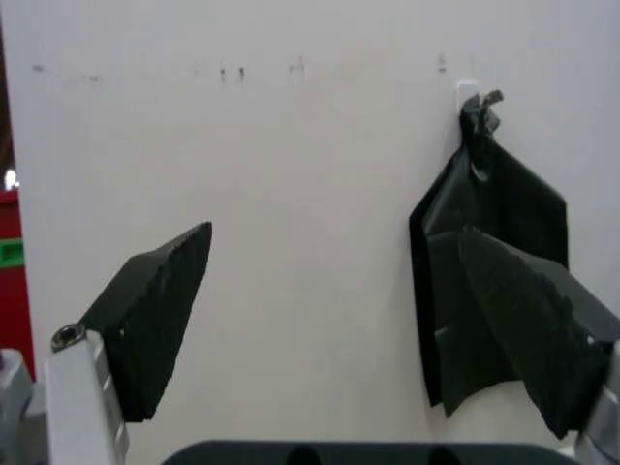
Where along the depth axis is the spot at pixel x=394, y=337, counting from the camera?
A) 0.125 metres
B) 0.562 metres
C) 0.265 metres
=> B
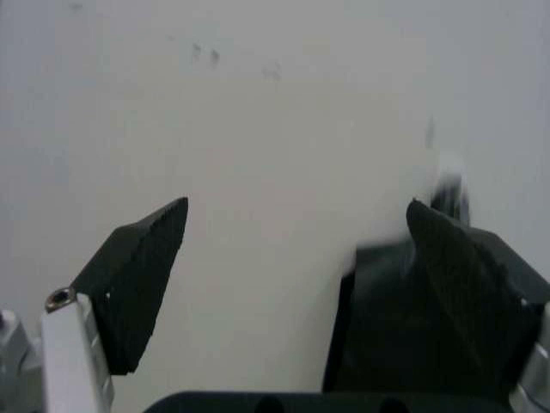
Where along the depth axis is the spot at pixel x=26, y=293, counting from the camera?
A) 0.453 metres
B) 0.856 metres
C) 1.616 metres
D) 3.052 metres
=> A
